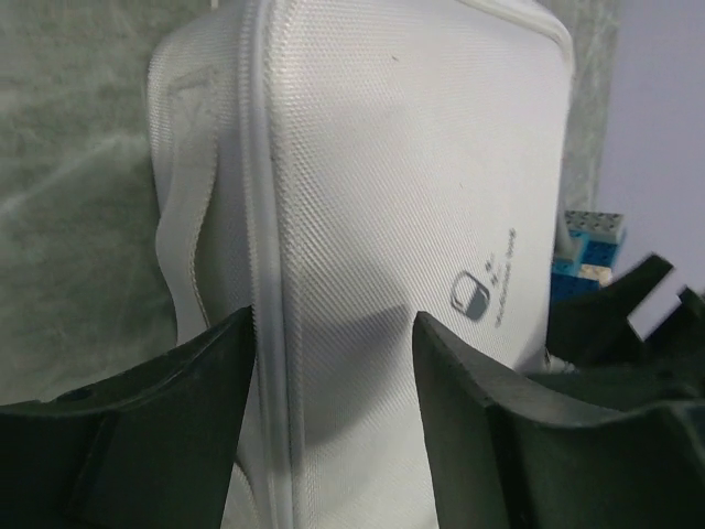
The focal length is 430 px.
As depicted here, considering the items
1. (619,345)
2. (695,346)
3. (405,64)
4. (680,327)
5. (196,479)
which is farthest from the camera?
(619,345)

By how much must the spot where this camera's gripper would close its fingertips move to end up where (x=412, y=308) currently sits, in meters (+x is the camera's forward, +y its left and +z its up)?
(0.015, -0.029, 0.002)

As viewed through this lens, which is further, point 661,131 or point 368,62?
point 661,131

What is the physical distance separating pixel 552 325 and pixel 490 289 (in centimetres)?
13.6

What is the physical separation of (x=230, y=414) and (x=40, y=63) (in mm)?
138

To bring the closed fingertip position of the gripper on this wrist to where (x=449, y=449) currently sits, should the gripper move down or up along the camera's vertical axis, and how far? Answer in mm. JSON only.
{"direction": "down", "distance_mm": 23}

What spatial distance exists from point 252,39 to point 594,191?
626 millimetres

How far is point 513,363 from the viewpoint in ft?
0.822

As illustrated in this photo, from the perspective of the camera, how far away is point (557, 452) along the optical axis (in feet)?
0.157

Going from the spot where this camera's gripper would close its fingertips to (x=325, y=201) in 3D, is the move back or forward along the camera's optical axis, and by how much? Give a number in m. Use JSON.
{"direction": "back", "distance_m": 0.020}

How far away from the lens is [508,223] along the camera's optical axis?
0.695 ft

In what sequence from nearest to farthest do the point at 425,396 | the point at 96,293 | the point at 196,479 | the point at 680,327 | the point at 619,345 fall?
the point at 196,479 → the point at 425,396 → the point at 96,293 → the point at 680,327 → the point at 619,345

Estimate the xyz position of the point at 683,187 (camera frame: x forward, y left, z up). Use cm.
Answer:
(58.6, -45.7, 10.9)

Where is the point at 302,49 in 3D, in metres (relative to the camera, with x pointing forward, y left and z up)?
(0.118, 0.013, 0.060)

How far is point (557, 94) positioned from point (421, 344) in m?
0.181

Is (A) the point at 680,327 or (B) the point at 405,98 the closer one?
(B) the point at 405,98

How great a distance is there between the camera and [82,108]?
0.159m

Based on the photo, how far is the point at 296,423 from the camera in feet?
0.445

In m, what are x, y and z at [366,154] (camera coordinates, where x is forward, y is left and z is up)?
(0.138, -0.005, 0.036)

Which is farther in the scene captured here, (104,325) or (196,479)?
(104,325)

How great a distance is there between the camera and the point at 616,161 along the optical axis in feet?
2.078

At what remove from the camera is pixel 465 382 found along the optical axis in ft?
0.281

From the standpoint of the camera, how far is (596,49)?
53.0cm

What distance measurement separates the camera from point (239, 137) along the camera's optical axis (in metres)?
0.122

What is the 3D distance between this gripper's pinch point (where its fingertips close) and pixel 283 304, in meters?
0.027

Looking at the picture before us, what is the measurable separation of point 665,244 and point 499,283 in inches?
21.60

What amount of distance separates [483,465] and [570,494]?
0.073 feet
